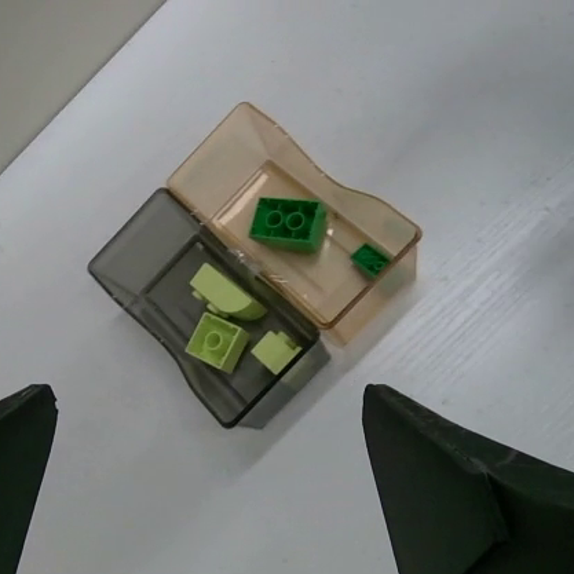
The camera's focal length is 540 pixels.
(1) Is the smoky grey box near (135, 269) within a radius of 0.2 meters around the gripper fingertips? Write 1 for yes and 0 for no.
Solution: 0
